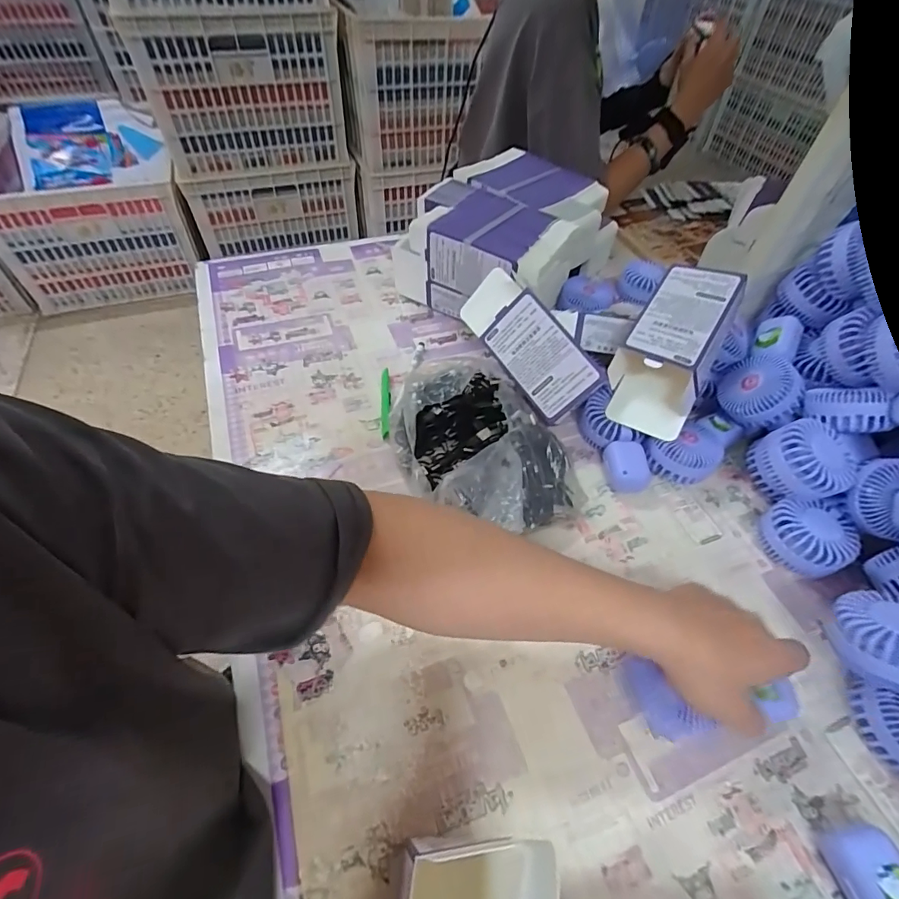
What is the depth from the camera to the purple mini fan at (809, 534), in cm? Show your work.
Edges: (758, 537), (860, 538)
Real span across the view ≈ 9.7 cm
Span in pixels = √((860 - 758)² + (538 - 537)²) = 102 px
Focal length ≈ 460 px
Distance = focal length · real span / span in pixels = 460 · 9.7 / 102 = 43.7 cm
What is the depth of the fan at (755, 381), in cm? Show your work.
Edges: (768, 318), (768, 430)
Real span across the view ≈ 12.4 cm
Span in pixels = 430 - 318 = 112 px
Distance = focal length · real span / span in pixels = 460 · 12.4 / 112 = 50.9 cm
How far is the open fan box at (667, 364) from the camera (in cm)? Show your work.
Edges: (706, 269), (631, 428)
Real span across the view ≈ 19.3 cm
Span in pixels = √((706 - 631)² + (428 - 269)²) = 176 px
Distance = focal length · real span / span in pixels = 460 · 19.3 / 176 = 50.4 cm
